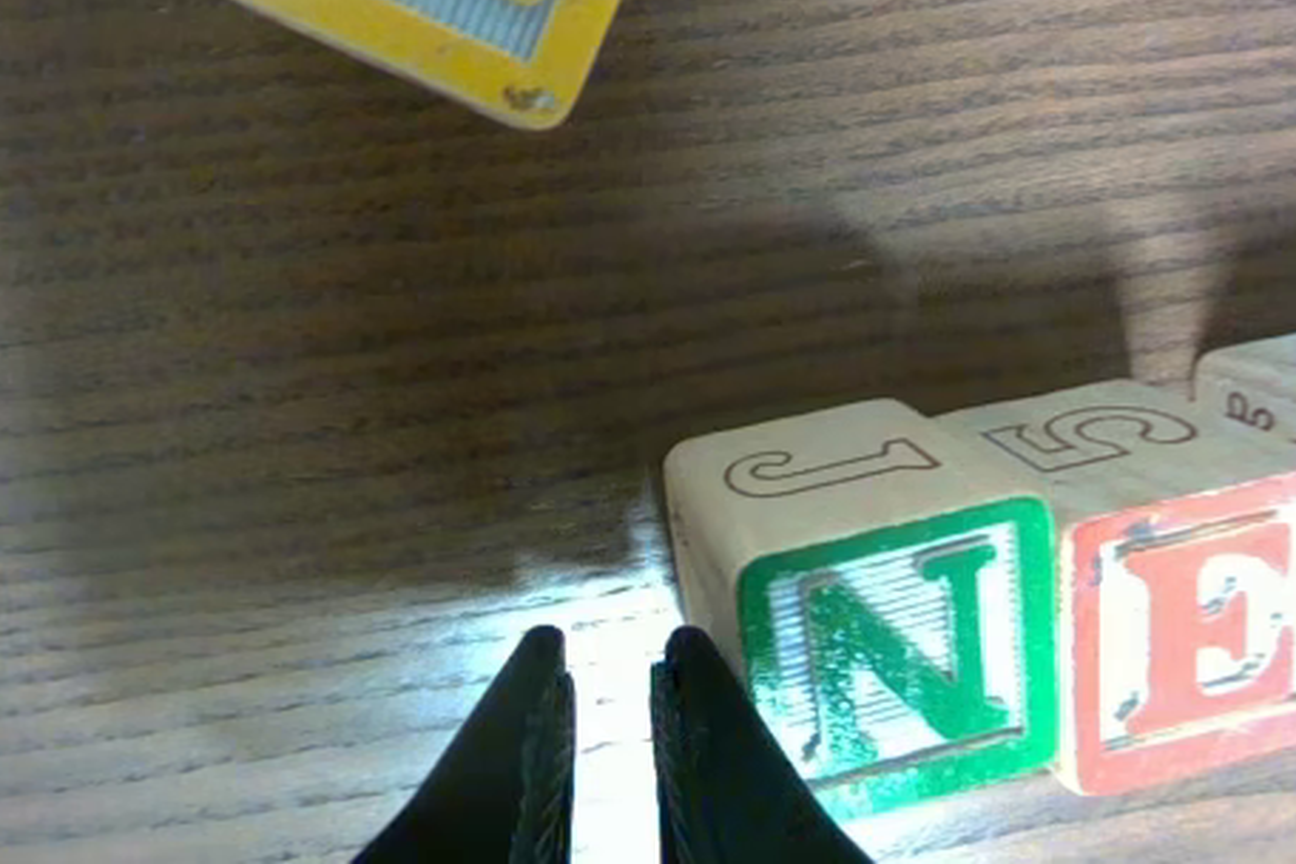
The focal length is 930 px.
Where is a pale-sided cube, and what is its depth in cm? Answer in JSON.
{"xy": [1203, 510], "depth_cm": 8.4}
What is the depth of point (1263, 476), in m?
0.09
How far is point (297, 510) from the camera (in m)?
0.10
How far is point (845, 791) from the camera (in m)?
0.08
